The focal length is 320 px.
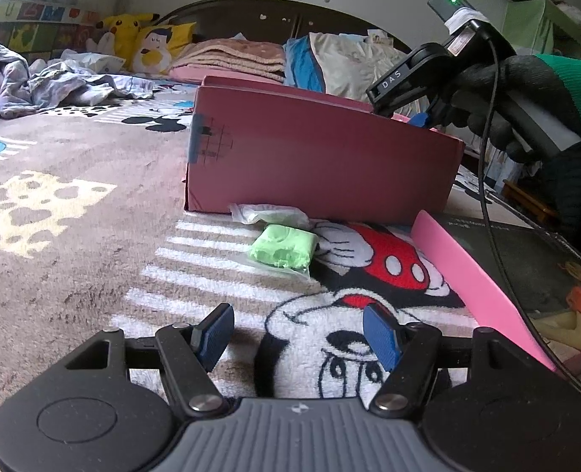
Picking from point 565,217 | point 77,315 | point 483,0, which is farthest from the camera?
point 483,0

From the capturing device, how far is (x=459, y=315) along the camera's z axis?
0.20 m

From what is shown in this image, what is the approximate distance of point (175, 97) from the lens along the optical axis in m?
0.81

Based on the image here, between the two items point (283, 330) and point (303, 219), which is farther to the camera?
point (303, 219)

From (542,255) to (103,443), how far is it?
37.3 cm

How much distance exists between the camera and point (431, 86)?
0.24 metres

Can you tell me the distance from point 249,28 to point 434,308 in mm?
1780

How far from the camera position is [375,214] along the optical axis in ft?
1.00

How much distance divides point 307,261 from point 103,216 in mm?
163

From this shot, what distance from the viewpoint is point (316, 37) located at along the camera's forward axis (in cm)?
128.0

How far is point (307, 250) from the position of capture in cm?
20.8

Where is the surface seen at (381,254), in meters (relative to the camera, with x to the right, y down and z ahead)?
(0.073, 0.015, 0.249)

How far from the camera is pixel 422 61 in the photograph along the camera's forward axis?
0.684 ft

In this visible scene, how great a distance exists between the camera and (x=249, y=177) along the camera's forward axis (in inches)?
10.05

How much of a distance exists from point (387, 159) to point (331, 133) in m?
0.06

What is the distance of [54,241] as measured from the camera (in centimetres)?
17.7

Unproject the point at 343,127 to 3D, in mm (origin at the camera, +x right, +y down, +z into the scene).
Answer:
(44, -90, 250)

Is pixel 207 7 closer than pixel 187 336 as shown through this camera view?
No

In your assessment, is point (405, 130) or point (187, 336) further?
point (405, 130)

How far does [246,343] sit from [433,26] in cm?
207.9

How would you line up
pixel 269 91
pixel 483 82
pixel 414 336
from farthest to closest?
pixel 269 91
pixel 483 82
pixel 414 336

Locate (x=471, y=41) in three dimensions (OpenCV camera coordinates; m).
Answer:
(0.143, -0.155, 0.187)

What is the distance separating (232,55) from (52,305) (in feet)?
4.57
